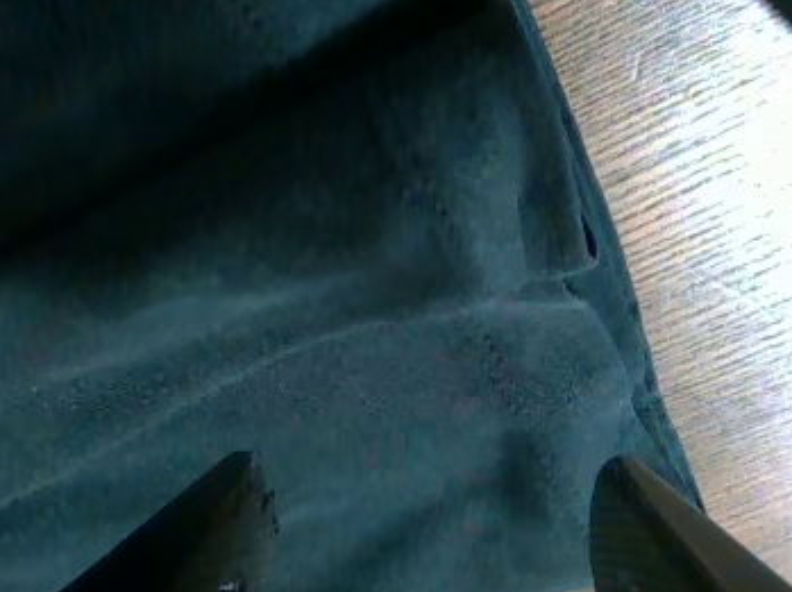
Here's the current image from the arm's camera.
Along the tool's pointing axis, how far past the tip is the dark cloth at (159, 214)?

about 3.5 centimeters

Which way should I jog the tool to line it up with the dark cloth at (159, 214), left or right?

left

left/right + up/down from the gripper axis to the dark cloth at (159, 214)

left by 4.3 centimeters, up by 2.4 centimeters

